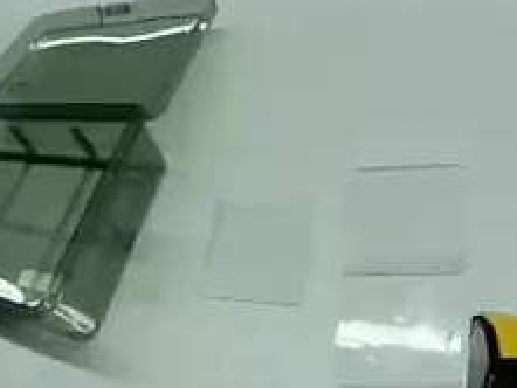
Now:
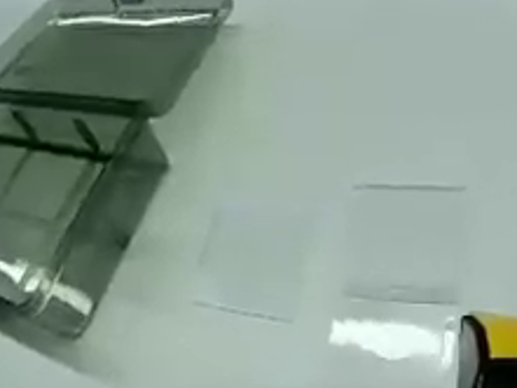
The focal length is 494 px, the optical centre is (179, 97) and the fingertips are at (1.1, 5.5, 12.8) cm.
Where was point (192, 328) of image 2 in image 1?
[202, 321]
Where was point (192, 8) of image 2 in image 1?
[178, 14]
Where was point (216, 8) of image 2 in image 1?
[201, 13]
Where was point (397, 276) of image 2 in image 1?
[401, 252]
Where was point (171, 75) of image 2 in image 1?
[163, 79]
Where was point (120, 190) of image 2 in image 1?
[122, 192]
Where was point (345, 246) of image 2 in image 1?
[348, 230]
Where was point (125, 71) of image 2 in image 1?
[118, 77]
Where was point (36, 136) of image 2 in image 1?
[33, 149]
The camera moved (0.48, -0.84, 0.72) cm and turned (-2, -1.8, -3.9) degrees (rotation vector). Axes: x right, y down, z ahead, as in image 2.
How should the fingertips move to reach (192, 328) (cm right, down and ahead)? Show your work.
Same point in image 1: (202, 321)
Lens distortion: too large to triangulate
Depth by eye ≈ 19.9 cm
Right of the camera ≈ 0.6 cm
Down from the camera ≈ 10.1 cm
Offset = (right, down, depth) - fingertips = (0.6, 10.1, 19.9) - (1.1, 5.5, 12.8) = (-0.5, 4.6, 7.1) cm
Would the fingertips close on that exact spot? no
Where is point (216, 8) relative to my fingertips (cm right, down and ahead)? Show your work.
Same point in image 1: (201, 13)
Lens distortion: small
Corrected for the turn = (201, 13) rotated by (2, 1.8, 3.9) degrees = (223, -3)
Disparity in y = -3 - 8 = -11 px
Pixels from centre = -3 - 97 = -100 px
Depth = (focal length × move down - pixels from centre × move ahead) / disparity = (494 × (-0.84) - (-100) × 0.72) / (-11) = (-414.96 - (-72)) / (-11) = -342.96 / (-11) = 31.2 cm
Right of the camera ≈ 2.4 cm
Down from the camera ≈ -5.8 cm
Offset = (right, down, depth) - fingertips = (2.4, -5.8, 31.2) - (1.1, 5.5, 12.8) = (1.3, -11.3, 18.4) cm
Would the fingertips close on that exact spot? no
